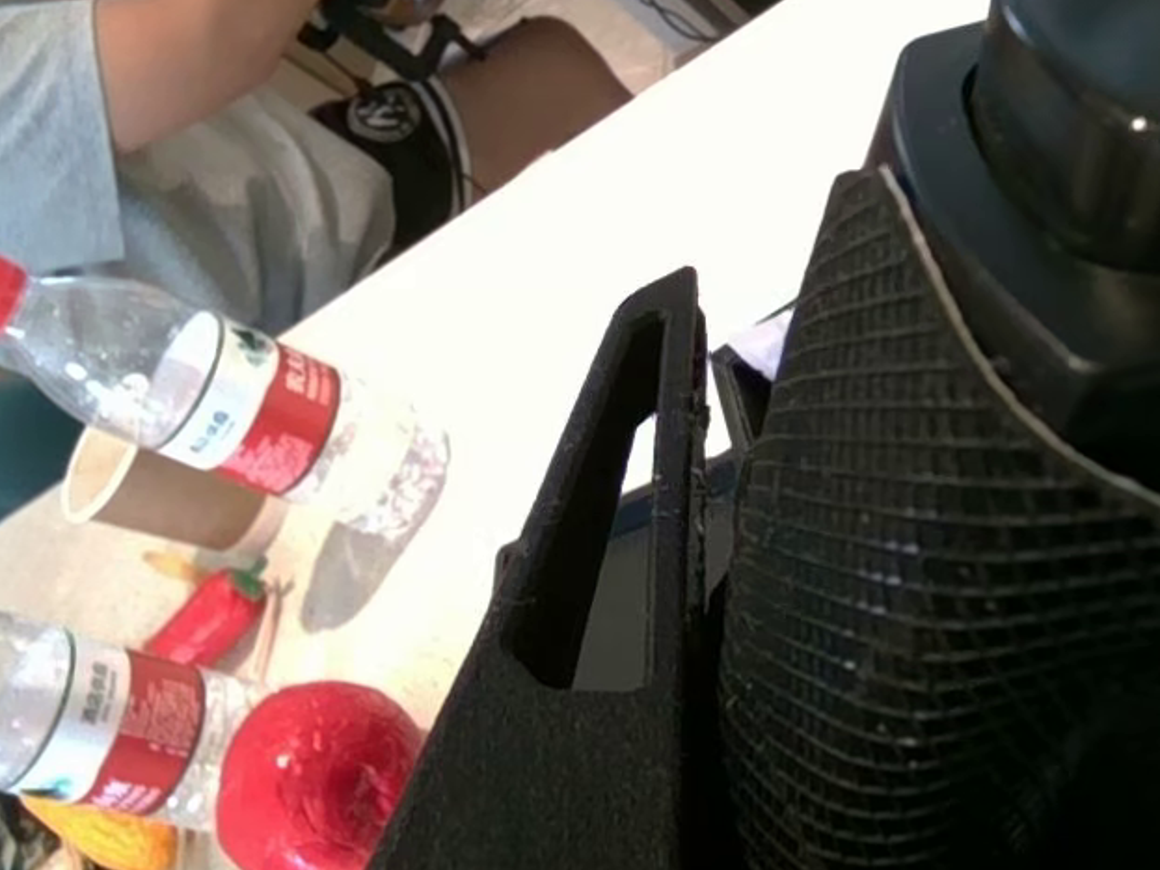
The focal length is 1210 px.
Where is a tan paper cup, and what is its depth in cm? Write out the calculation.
Pixel: (136, 490)
Edge pixels: (70, 471), (269, 544)
Size in the image = sqrt((269 - 70)**2 + (544 - 471)**2) = 212 px
Physical size ~ 10.8 cm
Distance = focal length * physical size / size in the image = 1210 * 10.8 / 212 = 61.6 cm
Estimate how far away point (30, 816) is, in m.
0.650
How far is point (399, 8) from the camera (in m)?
1.083
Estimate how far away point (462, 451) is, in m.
0.567
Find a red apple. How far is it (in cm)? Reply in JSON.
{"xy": [317, 766], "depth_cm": 43.3}
